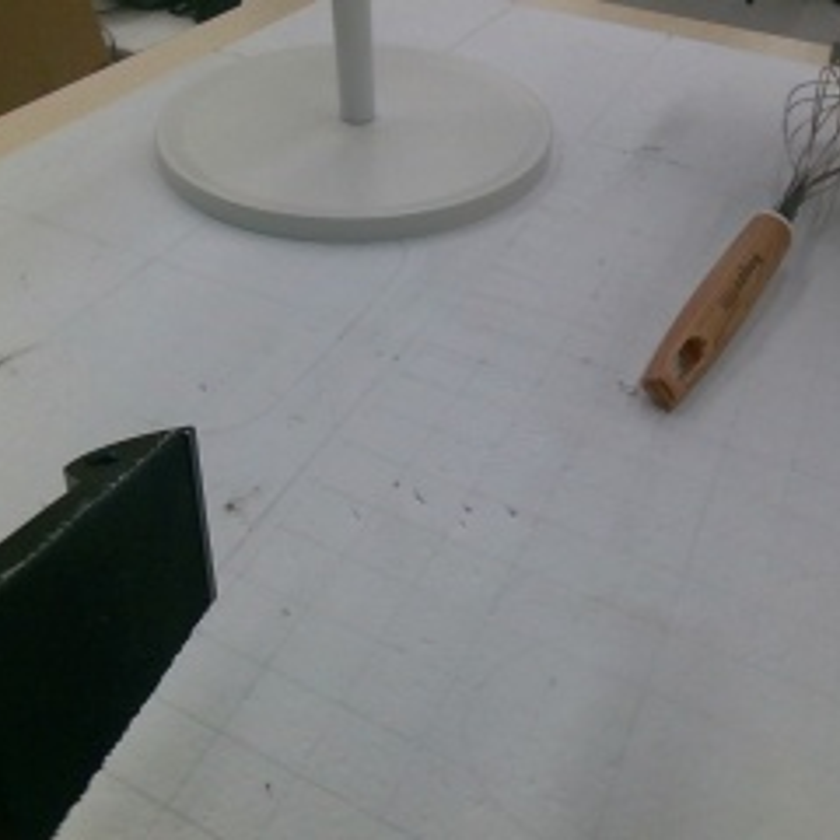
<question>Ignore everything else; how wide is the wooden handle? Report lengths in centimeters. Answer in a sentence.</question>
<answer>For the wooden handle, the width is 2.3 centimeters.</answer>
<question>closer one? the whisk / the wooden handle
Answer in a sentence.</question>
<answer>Between the whisk and the wooden handle, the one more in the foreground is the wooden handle.</answer>
